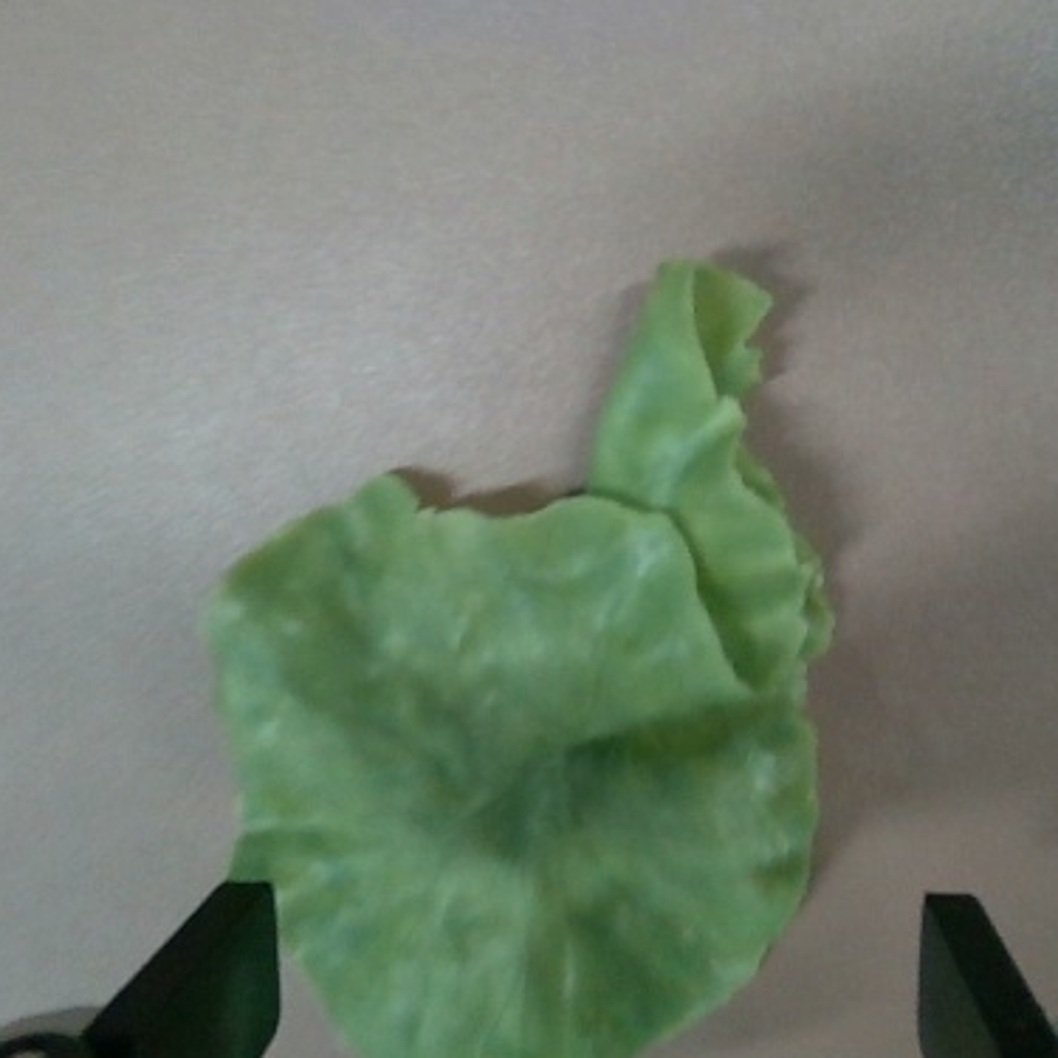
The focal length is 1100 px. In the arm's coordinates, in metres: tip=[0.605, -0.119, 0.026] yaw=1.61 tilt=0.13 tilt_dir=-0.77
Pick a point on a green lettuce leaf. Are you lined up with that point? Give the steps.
Green lettuce leaf: at (531, 802)
Where the gripper would land: (617, 883)
Gap right in the picture ≈ -0.013 m
Gap up in the picture ≈ 0.015 m
Picture right, in the arm's axes = (cos(yaw), sin(yaw)) = (cos(1.61), sin(1.61)) = (-0.039, 0.999)
Picture up, in the arm's axes = (-sin(yaw), cos(yaw)) = (-0.999, -0.039)
Move = gap right × picture right + gap up × picture up = -0.013 × (-0.039, 0.999) + 0.015 × (-0.999, -0.039) = (-0.014, -0.014) m
New position = tip + move = (0.605, -0.119) + (-0.014, -0.014) = (0.591, -0.133) m
Length of the move = √((-0.014)² + (-0.014)²) = 0.01980 m
Lined up (within 0.02 m)? 0.01980 < 0.02, so yes
